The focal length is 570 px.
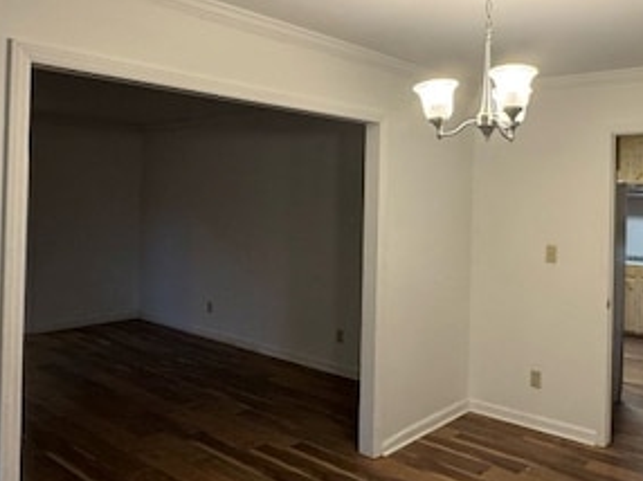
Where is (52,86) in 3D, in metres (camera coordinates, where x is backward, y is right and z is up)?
(-5.18, -2.15, 1.32)

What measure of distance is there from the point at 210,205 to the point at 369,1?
442 cm

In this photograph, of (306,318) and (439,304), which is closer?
(439,304)

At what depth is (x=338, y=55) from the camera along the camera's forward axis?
10.0ft

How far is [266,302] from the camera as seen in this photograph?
19.3ft

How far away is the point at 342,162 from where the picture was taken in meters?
5.07

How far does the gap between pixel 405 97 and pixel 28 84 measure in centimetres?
200

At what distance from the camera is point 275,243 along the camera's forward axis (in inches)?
228

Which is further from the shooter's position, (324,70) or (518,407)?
(518,407)

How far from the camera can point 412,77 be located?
347cm

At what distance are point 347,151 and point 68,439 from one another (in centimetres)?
286

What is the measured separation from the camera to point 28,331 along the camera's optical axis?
271 inches

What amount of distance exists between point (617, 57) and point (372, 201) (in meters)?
1.64

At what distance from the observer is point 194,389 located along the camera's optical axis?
16.0 feet

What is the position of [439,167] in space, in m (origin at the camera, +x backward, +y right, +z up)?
(-3.68, 0.81, 0.50)

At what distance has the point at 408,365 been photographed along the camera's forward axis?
11.9 ft

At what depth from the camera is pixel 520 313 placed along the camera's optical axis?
148 inches

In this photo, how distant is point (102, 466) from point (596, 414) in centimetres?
293

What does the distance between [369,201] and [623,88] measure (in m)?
1.73

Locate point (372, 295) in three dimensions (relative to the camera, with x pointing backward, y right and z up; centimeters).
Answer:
(-341, 34, -32)

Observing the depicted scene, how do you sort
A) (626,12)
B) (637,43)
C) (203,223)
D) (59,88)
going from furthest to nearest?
(203,223), (59,88), (637,43), (626,12)

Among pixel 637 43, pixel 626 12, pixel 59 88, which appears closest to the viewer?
pixel 626 12

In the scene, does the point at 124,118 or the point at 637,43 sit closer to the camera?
the point at 637,43
